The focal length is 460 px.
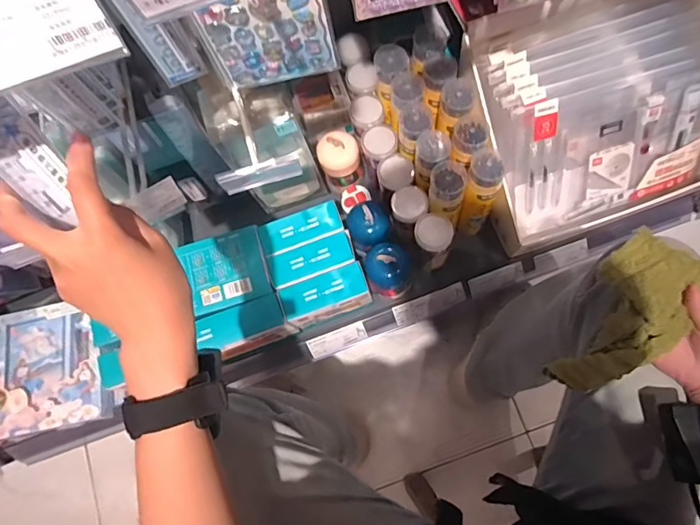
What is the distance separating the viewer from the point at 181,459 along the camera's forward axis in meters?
0.315

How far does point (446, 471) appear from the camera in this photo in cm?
82.0

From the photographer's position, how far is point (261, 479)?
1.424 ft

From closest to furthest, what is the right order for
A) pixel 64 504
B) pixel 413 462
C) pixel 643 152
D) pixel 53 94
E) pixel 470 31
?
pixel 53 94 < pixel 470 31 < pixel 643 152 < pixel 413 462 < pixel 64 504

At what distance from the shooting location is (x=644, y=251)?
0.409 m

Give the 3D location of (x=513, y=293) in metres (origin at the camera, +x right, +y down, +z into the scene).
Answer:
(0.302, 0.057, 0.826)

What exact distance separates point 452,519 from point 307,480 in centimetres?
22.1

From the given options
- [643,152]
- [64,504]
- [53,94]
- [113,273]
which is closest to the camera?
[113,273]

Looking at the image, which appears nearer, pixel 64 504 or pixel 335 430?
pixel 335 430

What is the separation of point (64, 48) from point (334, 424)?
65.3cm

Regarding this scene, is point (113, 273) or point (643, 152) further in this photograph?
point (643, 152)

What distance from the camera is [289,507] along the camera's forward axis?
0.433 m

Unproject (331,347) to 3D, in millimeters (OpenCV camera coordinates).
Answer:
(-28, 139, 752)

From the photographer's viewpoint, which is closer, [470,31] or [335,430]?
[470,31]

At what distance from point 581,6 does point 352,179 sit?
1.320ft

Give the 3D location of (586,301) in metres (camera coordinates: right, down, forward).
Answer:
(0.284, 0.047, 0.531)

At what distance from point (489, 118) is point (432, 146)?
89mm

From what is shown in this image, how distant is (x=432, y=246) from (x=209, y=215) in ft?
1.297

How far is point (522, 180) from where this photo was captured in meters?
0.684

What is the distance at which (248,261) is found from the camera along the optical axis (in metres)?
0.687

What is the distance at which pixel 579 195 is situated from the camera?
2.344ft

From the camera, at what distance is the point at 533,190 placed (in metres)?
0.698

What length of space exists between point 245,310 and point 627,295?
0.476m
